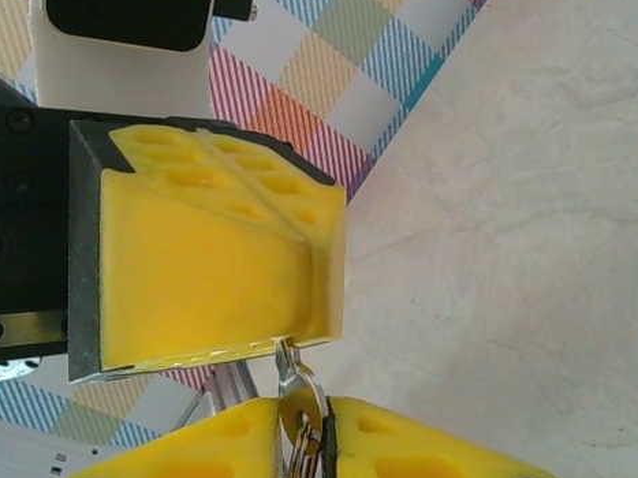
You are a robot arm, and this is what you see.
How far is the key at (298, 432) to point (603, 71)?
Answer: Somewhere around 0.493 m.
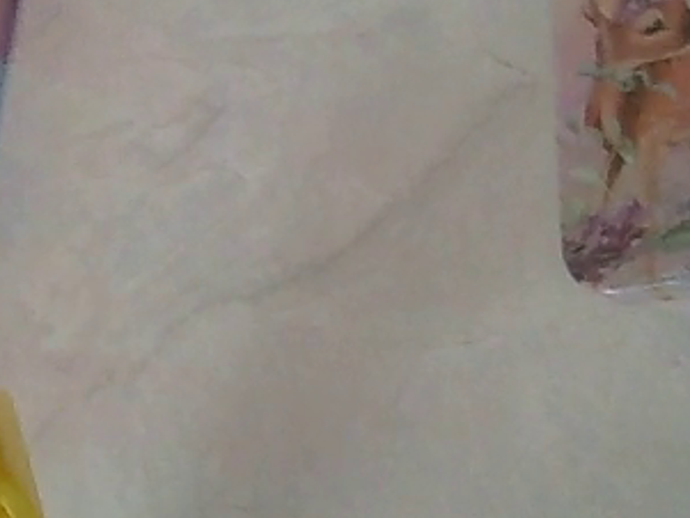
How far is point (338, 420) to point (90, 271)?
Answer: Somewhere around 0.252 m.
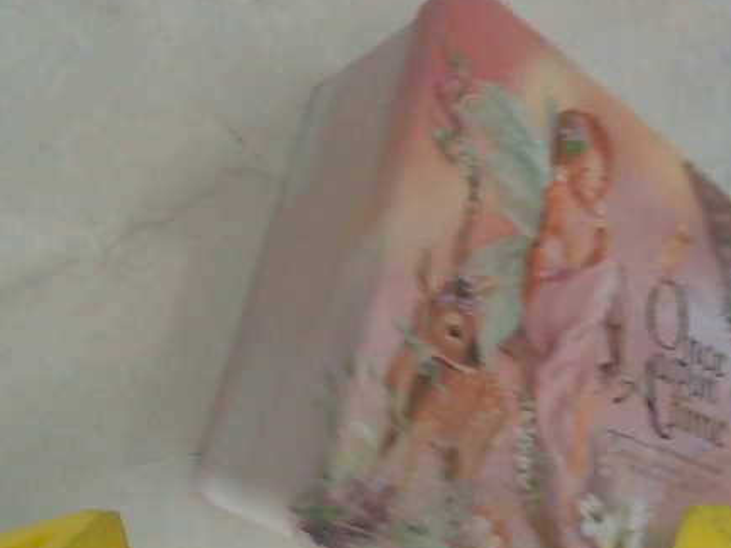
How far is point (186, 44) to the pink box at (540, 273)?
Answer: Somewhere around 0.151 m.
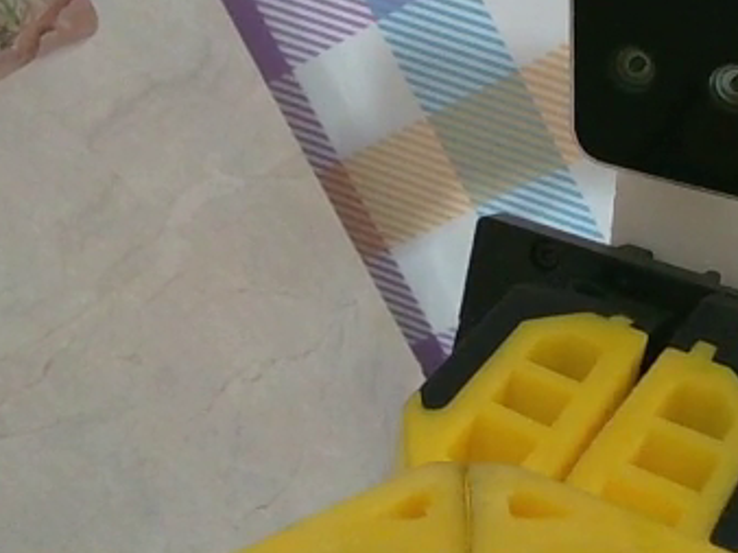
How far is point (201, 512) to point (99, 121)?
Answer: Somewhere around 0.219 m.
